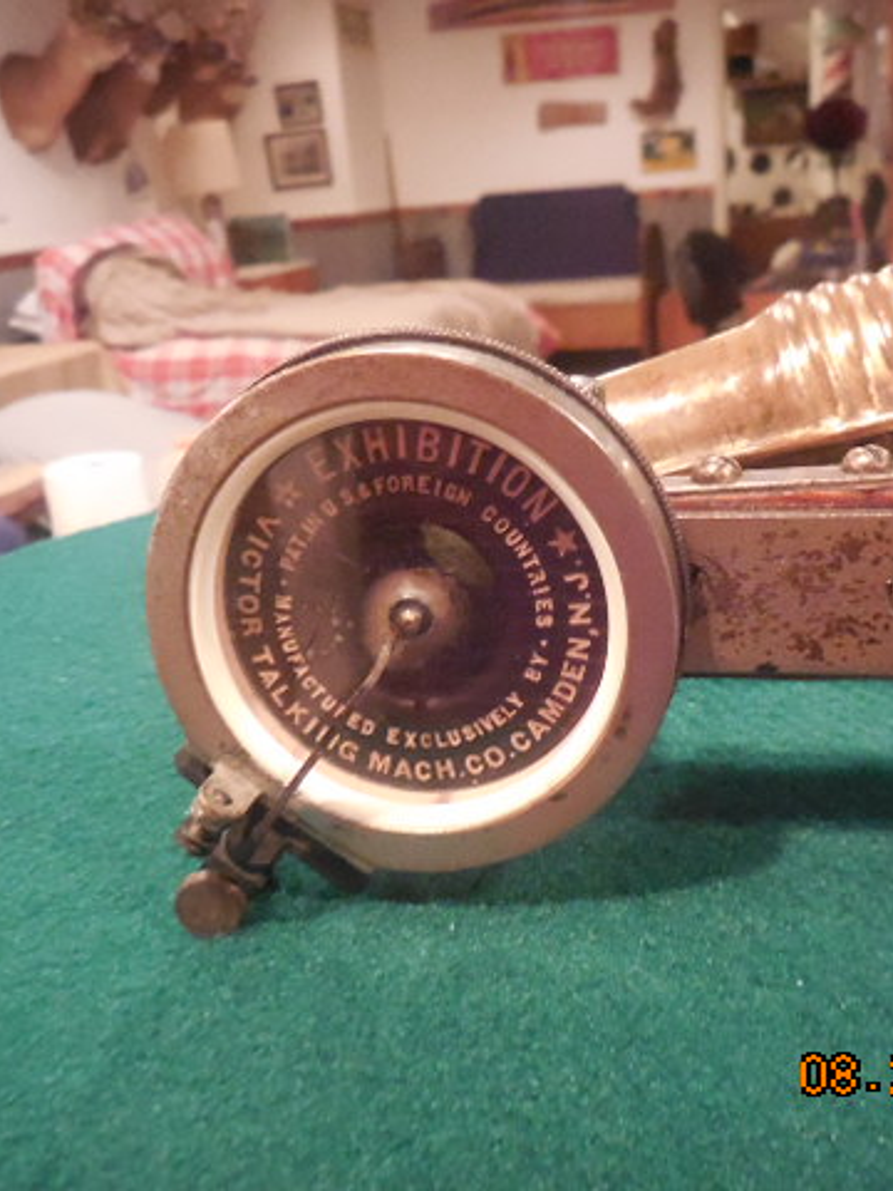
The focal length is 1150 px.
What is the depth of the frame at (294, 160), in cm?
662.7
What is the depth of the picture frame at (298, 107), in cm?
651.3
